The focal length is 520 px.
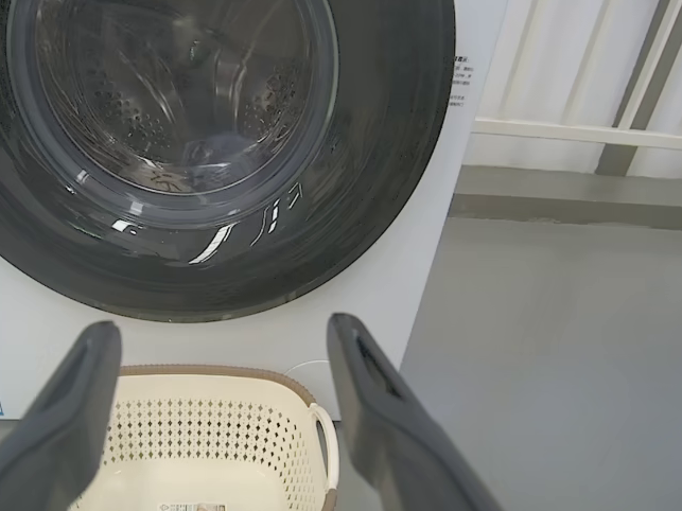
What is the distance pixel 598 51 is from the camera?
55.23 inches

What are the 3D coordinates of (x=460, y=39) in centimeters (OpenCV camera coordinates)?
(10.2, -18.7, 46.7)

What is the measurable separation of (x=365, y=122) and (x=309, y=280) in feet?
0.517

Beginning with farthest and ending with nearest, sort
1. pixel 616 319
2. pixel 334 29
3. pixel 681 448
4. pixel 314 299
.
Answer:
pixel 616 319 → pixel 681 448 → pixel 314 299 → pixel 334 29

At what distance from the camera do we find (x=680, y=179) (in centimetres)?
173.6

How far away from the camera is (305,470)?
0.536 metres

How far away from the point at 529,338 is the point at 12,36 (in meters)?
0.902

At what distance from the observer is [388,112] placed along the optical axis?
0.448 meters

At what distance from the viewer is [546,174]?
165.0 cm

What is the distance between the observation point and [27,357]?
530 mm

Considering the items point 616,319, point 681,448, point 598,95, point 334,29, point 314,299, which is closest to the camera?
point 334,29

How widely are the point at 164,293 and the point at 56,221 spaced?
0.124m

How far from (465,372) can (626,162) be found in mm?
1167

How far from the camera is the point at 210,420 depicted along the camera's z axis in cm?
58.9

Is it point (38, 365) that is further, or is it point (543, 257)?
point (543, 257)

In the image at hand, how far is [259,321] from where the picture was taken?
1.887ft

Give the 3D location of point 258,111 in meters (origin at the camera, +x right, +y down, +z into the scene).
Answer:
(-0.079, -0.136, 0.482)

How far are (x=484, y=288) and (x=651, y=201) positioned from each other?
2.385 feet

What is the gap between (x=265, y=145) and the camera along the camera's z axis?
0.496 meters

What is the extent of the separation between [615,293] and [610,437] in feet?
1.536

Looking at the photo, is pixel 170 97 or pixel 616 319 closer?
pixel 170 97

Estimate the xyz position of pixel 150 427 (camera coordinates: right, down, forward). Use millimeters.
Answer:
(-220, 203, 573)

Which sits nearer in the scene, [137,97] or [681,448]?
[137,97]
